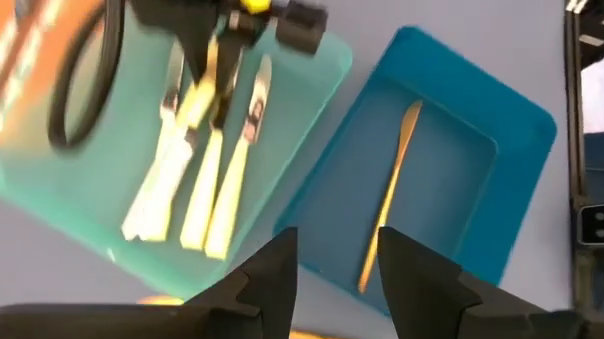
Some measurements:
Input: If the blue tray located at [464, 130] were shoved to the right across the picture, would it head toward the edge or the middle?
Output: the edge
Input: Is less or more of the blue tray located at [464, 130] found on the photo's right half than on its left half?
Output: more
